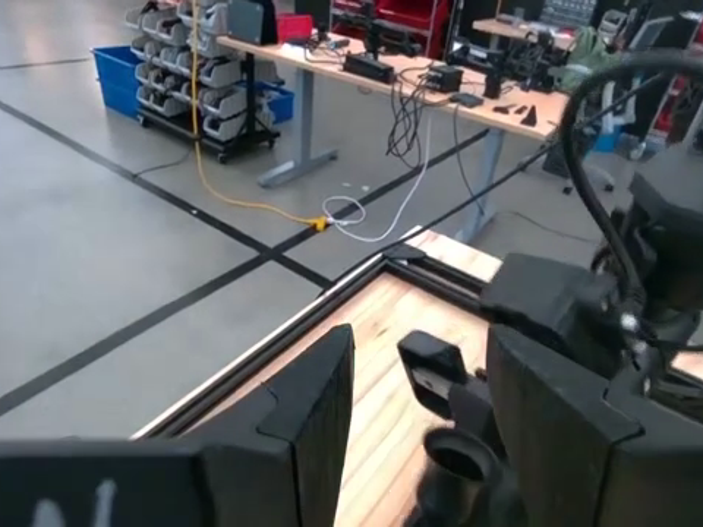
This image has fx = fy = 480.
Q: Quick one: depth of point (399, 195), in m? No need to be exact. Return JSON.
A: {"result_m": 3.1}
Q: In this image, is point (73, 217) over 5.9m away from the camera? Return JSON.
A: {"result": false}
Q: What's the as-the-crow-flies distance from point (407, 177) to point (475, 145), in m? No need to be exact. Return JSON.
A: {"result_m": 0.9}
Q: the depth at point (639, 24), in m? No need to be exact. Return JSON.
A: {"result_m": 3.4}
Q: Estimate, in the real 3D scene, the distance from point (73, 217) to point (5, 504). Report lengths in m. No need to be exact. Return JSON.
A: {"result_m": 2.9}
